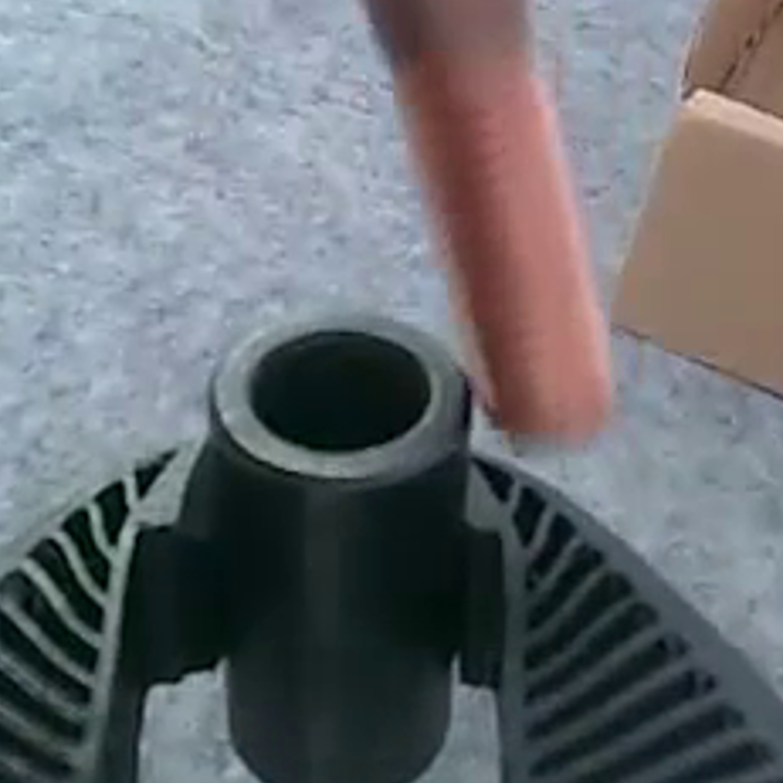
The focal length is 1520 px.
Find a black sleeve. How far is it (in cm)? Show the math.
Location: (333, 557)
Opposite edges: (170, 535), (468, 581)
Size in pixels = sqrt((468 - 170)^2 + (581 - 535)^2) = 302 px
Actual size: about 2.4 cm
Distance from the camera = focal length * actual size / size in pixels = 1520 * 2.4 / 302 = 12.1 cm
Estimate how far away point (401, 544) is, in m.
0.115
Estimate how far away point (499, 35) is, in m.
0.105
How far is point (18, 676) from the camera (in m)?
0.097
